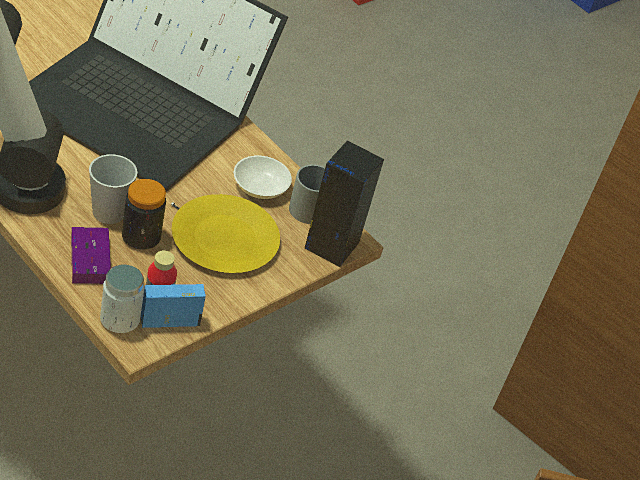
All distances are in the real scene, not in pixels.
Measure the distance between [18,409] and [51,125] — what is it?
0.825 metres

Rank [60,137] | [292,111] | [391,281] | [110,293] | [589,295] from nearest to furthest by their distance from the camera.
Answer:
1. [110,293]
2. [60,137]
3. [589,295]
4. [391,281]
5. [292,111]

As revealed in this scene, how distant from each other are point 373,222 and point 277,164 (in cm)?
101.5

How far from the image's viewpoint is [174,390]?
9.371 ft

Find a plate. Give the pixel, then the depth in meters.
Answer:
(225,233), 2.237 meters

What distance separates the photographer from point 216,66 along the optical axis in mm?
2428

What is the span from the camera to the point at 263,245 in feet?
7.301

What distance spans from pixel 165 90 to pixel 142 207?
0.414 metres

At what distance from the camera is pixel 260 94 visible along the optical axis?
3612mm

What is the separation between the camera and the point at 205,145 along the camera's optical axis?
2.370m

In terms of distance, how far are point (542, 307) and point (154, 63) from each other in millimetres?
939

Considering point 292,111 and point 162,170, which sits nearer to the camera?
point 162,170

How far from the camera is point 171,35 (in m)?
2.452

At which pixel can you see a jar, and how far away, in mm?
(122, 298), 1989 mm

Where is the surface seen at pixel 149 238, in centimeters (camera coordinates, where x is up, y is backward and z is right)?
(0.2, -215.8, -27.8)

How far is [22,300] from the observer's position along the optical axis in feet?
9.682

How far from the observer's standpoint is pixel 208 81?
2.438 metres

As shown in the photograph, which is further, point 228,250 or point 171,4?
point 171,4

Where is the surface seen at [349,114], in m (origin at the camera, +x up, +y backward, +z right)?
(0.344, -3.624, 0.081)
